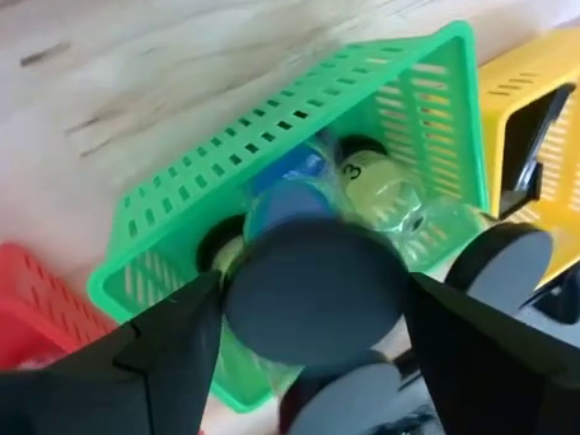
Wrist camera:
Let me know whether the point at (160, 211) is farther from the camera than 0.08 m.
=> Yep
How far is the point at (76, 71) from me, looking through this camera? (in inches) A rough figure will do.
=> 6
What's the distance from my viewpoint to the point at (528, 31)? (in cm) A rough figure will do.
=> 24
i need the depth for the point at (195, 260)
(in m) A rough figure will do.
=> 0.20
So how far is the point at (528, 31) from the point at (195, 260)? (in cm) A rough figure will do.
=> 22
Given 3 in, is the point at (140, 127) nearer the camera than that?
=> Nope
